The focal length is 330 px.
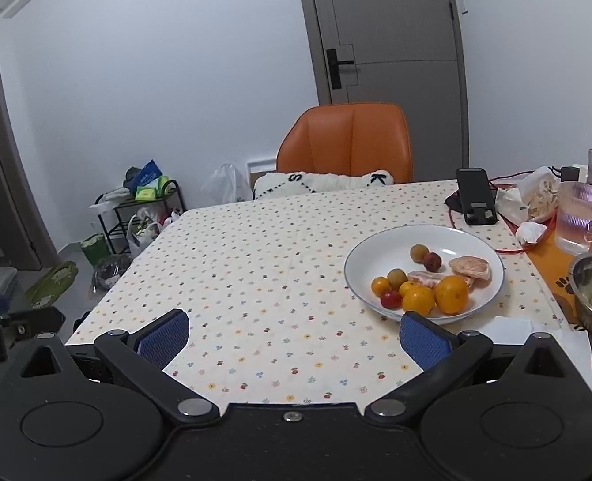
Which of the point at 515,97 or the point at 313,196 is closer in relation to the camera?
the point at 313,196

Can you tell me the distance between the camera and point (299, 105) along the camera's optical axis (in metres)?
1.818

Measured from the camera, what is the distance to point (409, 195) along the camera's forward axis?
67.4 centimetres

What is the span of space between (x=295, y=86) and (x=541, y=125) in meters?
1.331

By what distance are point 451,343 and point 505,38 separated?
5.063 ft

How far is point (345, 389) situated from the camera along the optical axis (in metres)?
0.299

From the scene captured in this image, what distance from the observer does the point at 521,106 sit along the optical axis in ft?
3.476

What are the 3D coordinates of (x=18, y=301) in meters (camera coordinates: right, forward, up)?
(-1.402, 1.207, -0.317)

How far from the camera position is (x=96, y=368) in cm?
7.5

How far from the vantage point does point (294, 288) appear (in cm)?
46.2

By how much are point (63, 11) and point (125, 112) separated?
1.064 meters

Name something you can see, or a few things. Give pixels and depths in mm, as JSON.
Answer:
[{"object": "white plate", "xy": [376, 248], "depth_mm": 466}]

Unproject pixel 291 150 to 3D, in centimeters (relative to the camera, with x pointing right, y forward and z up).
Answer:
(-1.6, 109.1, 30.6)

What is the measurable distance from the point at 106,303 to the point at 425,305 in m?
0.499

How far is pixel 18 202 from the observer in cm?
210.3

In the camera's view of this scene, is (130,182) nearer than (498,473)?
No

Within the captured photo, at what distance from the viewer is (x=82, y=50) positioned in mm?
1688

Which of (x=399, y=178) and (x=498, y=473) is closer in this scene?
(x=498, y=473)
